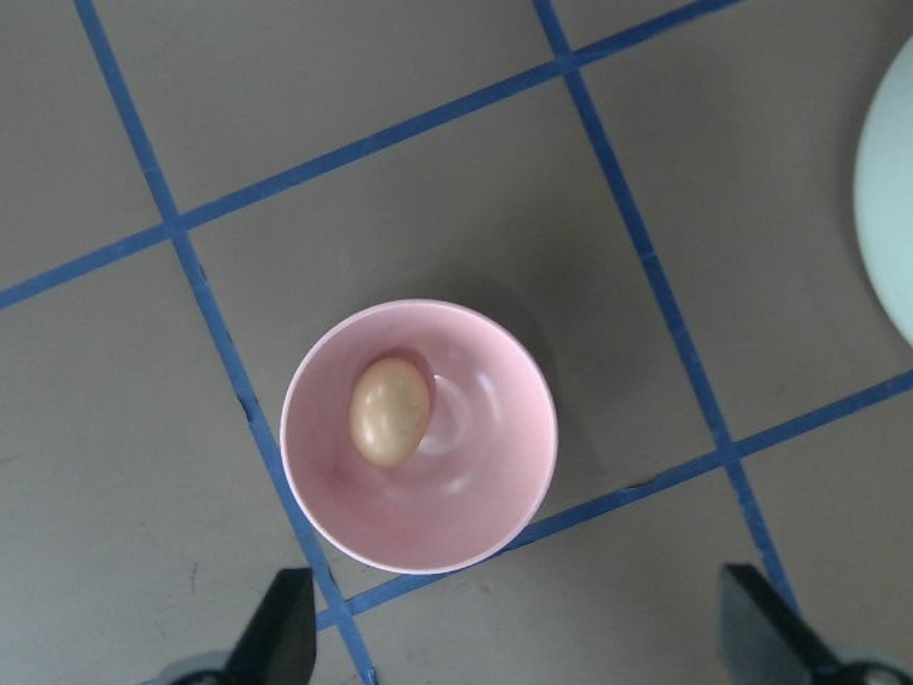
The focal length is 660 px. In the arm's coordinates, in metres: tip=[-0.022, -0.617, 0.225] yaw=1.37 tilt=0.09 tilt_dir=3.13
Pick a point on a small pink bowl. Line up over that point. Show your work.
Small pink bowl: at (485, 493)
Where the gripper would land: (490, 444)
Gap right in the image ≈ -0.003 m
Gap up in the image ≈ -0.024 m
Image right, in the arm's axes = (cos(yaw), sin(yaw)) = (cos(1.37), sin(1.37)) = (0.199, 0.980)
Image up, in the arm's axes = (-sin(yaw), cos(yaw)) = (-0.980, 0.199)
Move = gap right × image right + gap up × image up = -0.003 × (0.199, 0.980) + (-0.024) × (-0.980, 0.199) = (0.023, -0.008) m
Target = tip + move = (-0.022, -0.617) + (0.023, -0.008) = (0.001, -0.625) m
Distance to move = √(0.023² + (-0.008)²) = 0.024 m
Lined up to begin with (within 0.02 m)? 0.024 ≥ 0.02, so no
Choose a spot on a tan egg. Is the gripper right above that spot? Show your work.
Tan egg: at (391, 410)
Where the gripper would land: (490, 444)
Gap right in the image ≈ -0.052 m
Gap up in the image ≈ 0.021 m
Image right, in the arm's axes = (cos(yaw), sin(yaw)) = (cos(1.37), sin(1.37)) = (0.199, 0.980)
Image up, in the arm's axes = (-sin(yaw), cos(yaw)) = (-0.980, 0.199)
Move = gap right × image right + gap up × image up = -0.052 × (0.199, 0.980) + 0.021 × (-0.980, 0.199) = (-0.031, -0.047) m
Target = tip + move = (-0.022, -0.617) + (-0.031, -0.047) = (-0.053, -0.664) m
Distance to move = √((-0.031)² + (-0.047)²) = 0.056 m
Lined up (within 0.02 m)? 0.056 ≥ 0.02, so no
